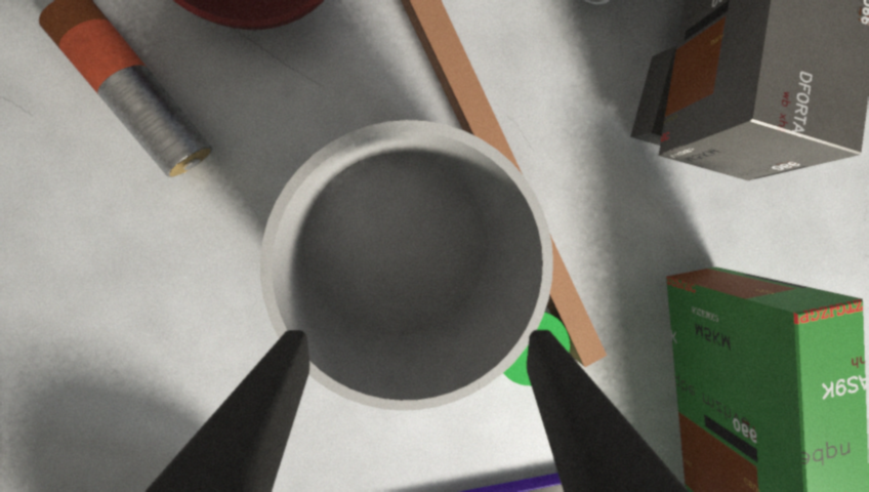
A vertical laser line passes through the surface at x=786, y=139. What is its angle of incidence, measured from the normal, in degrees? 80
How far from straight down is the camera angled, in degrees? 10
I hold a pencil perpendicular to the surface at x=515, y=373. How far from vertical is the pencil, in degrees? 0
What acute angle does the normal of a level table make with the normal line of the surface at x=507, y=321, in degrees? 89
